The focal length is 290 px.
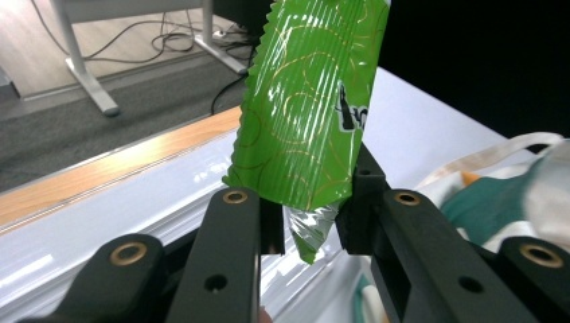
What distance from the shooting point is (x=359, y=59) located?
93mm

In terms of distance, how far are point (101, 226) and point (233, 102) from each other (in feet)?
4.37

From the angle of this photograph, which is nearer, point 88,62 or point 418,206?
point 418,206

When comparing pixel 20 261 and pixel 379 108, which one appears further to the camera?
pixel 379 108

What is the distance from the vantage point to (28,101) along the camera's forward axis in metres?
1.27

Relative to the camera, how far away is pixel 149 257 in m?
0.06

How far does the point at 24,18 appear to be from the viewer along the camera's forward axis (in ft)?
5.62

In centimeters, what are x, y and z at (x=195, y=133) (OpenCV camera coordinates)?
(-12.4, -3.9, 40.5)

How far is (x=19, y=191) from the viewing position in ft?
1.01

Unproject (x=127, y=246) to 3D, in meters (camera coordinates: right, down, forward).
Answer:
(-0.033, 0.018, 0.061)

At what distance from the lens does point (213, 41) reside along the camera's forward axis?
6.525 feet

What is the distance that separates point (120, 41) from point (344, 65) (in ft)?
6.87

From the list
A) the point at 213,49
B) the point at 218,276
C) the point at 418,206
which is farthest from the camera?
the point at 213,49

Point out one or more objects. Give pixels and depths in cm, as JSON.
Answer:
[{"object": "packet", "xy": [309, 106], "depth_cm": 8.9}]

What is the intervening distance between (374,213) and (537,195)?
19.8cm

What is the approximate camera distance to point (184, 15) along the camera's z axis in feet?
6.89

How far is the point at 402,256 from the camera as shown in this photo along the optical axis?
0.06 m

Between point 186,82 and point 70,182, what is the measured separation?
1.39 m
